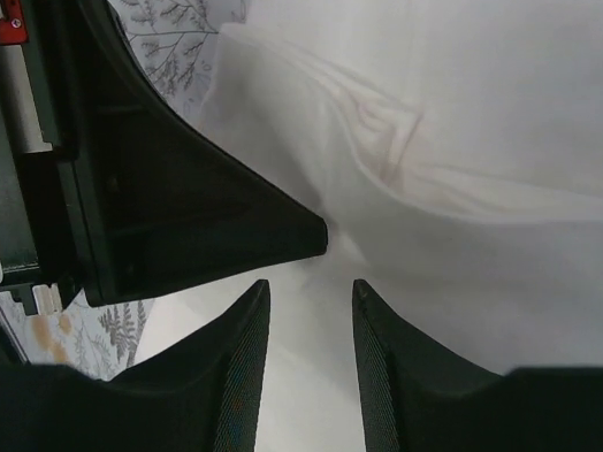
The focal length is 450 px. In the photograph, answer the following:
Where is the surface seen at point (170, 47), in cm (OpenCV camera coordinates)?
(-7.6, -10.4, 26.5)

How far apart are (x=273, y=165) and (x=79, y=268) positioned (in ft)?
0.36

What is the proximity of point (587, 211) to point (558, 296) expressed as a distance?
0.101ft

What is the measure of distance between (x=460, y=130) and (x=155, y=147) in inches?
4.29

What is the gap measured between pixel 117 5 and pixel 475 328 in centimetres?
28.7

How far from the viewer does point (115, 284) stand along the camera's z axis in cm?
14.8

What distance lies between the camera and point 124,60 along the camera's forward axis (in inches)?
5.39

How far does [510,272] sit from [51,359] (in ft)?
1.40

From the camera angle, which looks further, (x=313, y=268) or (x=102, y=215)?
(x=313, y=268)

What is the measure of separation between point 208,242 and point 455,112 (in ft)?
0.34

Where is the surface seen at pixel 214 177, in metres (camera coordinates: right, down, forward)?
(-0.030, -0.017, 0.158)

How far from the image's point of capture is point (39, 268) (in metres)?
0.13

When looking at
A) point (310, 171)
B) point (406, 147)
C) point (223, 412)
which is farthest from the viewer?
point (310, 171)

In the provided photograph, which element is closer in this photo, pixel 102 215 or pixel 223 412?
pixel 223 412

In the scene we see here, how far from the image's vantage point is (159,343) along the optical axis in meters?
0.31

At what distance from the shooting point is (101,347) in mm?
364

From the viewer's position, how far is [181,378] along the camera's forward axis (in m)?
0.07

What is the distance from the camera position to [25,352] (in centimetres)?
47.1

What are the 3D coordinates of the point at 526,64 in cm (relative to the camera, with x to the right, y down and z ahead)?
(7.6, -5.5, 15.1)

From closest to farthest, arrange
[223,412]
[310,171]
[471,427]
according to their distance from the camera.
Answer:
1. [471,427]
2. [223,412]
3. [310,171]

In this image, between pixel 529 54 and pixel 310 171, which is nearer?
pixel 529 54

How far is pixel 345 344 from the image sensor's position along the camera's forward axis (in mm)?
213

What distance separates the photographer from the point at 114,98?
140 millimetres
